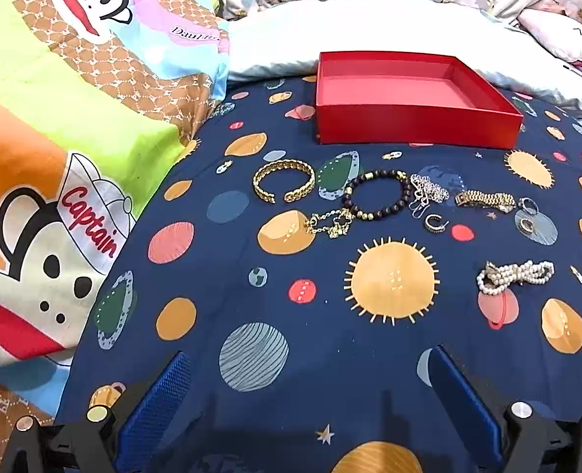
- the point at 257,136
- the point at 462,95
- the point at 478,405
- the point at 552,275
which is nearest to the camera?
the point at 478,405

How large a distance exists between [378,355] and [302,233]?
115mm

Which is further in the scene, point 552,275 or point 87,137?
point 87,137

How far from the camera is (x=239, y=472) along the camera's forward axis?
0.430ft

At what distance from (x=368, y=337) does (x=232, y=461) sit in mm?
115

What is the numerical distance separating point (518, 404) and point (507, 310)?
144 mm

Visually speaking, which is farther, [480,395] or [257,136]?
[257,136]

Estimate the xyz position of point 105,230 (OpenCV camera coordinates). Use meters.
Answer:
(-0.191, -0.010, 0.268)

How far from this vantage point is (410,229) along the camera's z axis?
9.09 inches

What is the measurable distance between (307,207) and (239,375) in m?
0.15

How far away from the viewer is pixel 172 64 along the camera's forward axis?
1.436 feet

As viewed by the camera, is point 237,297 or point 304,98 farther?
point 304,98

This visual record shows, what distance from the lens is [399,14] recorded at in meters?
0.78

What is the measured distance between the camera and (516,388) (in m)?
0.13

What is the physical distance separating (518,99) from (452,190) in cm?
35.9

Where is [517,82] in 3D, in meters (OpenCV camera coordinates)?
(0.424, -0.310, 0.401)

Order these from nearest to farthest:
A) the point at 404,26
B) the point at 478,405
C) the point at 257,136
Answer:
1. the point at 478,405
2. the point at 257,136
3. the point at 404,26

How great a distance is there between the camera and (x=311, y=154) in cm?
31.5

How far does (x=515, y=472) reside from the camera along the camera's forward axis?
0.04 meters

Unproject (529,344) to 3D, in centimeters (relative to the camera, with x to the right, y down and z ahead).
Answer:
(16.5, 7.1, 14.9)

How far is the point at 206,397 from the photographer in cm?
16.5

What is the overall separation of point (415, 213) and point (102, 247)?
302 millimetres

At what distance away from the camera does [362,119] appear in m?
0.29
